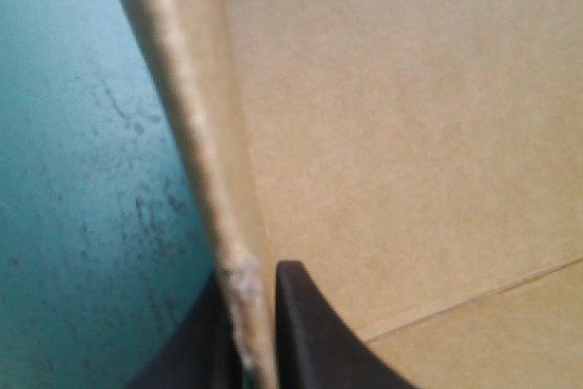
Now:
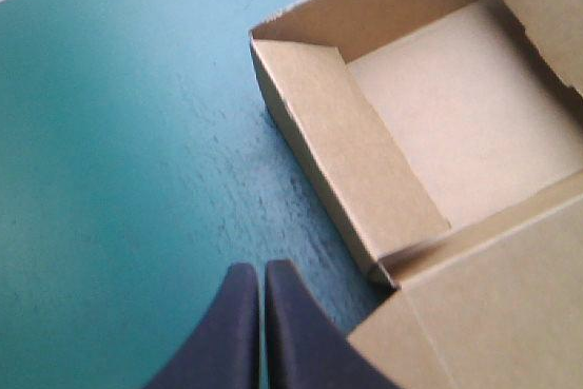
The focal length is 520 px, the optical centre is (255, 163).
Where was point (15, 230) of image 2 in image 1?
out of view
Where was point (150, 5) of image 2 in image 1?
out of view
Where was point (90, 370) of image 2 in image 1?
out of view
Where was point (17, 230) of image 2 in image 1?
out of view
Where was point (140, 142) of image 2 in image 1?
out of view
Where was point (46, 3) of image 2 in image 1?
out of view
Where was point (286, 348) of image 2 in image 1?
on the gripper
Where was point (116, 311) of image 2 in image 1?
out of view
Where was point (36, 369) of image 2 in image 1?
out of view
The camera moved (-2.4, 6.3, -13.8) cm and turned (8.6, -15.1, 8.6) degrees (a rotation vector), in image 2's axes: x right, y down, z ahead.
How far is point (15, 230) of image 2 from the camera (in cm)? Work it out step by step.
In image 1: out of view, so can't triangulate
Depth ~ 45.8 cm
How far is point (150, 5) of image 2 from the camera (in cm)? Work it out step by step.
In image 1: out of view, so can't triangulate
Depth ~ 52.0 cm
